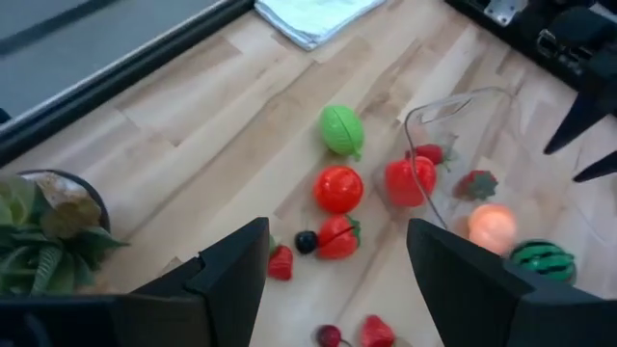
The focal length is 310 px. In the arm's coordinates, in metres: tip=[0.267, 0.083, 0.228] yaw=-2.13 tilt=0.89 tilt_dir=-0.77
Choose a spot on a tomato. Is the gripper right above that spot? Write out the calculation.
Tomato: pixel (339, 187)
Where the gripper would land: (265, 308)
Gap right in the image ≈ 0.066 m
Gap up in the image ≈ 0.115 m
Image right, in the arm's axes = (cos(yaw), sin(yaw)) = (cos(-2.13), sin(-2.13)) = (-0.531, -0.848)
Image up, in the arm's axes = (-sin(yaw), cos(yaw)) = (0.848, -0.531)
Move = gap right × image right + gap up × image up = 0.066 × (-0.531, -0.848) + 0.115 × (0.848, -0.531) = (0.062, -0.117) m
Goal = tip + move = (0.267, 0.083) + (0.062, -0.117) = (0.329, -0.034) m
Distance to move = √(0.062² + (-0.117)²) = 0.132 m
Lined up (within 0.02 m)? 0.132 ≥ 0.02, so no
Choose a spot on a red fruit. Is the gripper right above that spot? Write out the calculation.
Red fruit: pixel (376, 333)
Where the gripper would land: (265, 308)
Gap right in the image ≈ 0.102 m
Gap up in the image ≈ -0.022 m
Image right, in the arm's axes = (cos(yaw), sin(yaw)) = (cos(-2.13), sin(-2.13)) = (-0.531, -0.848)
Image up, in the arm's axes = (-sin(yaw), cos(yaw)) = (0.848, -0.531)
Move = gap right × image right + gap up × image up = 0.102 × (-0.531, -0.848) + (-0.022) × (0.848, -0.531) = (-0.073, -0.075) m
Goal = tip + move = (0.267, 0.083) + (-0.073, -0.075) = (0.194, 0.008) m
Distance to move = √((-0.073)² + (-0.075)²) = 0.105 m
Lined up (within 0.02 m)? 0.105 ≥ 0.02, so no
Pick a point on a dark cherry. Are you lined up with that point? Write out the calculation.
Dark cherry: pixel (305, 236)
Where the gripper would land: (265, 308)
Gap right in the image ≈ 0.034 m
Gap up in the image ≈ 0.067 m
Image right, in the arm's axes = (cos(yaw), sin(yaw)) = (cos(-2.13), sin(-2.13)) = (-0.531, -0.848)
Image up, in the arm's axes = (-sin(yaw), cos(yaw)) = (0.848, -0.531)
Move = gap right × image right + gap up × image up = 0.034 × (-0.531, -0.848) + 0.067 × (0.848, -0.531) = (0.039, -0.064) m
Goal = tip + move = (0.267, 0.083) + (0.039, -0.064) = (0.306, 0.019) m
Distance to move = √(0.039² + (-0.064)²) = 0.075 m
Lined up (within 0.02 m)? 0.075 ≥ 0.02, so no
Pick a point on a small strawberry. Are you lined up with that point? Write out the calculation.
Small strawberry: pixel (474, 188)
Where the gripper would land: (265, 308)
Gap right in the image ≈ 0.249 m
Gap up in the image ≈ 0.142 m
Image right, in the arm's axes = (cos(yaw), sin(yaw)) = (cos(-2.13), sin(-2.13)) = (-0.531, -0.848)
Image up, in the arm's axes = (-sin(yaw), cos(yaw)) = (0.848, -0.531)
Move = gap right × image right + gap up × image up = 0.249 × (-0.531, -0.848) + 0.142 × (0.848, -0.531) = (-0.012, -0.287) m
Goal = tip + move = (0.267, 0.083) + (-0.012, -0.287) = (0.255, -0.204) m
Distance to move = √((-0.012)² + (-0.287)²) = 0.287 m
Lined up (within 0.02 m)? 0.287 ≥ 0.02, so no
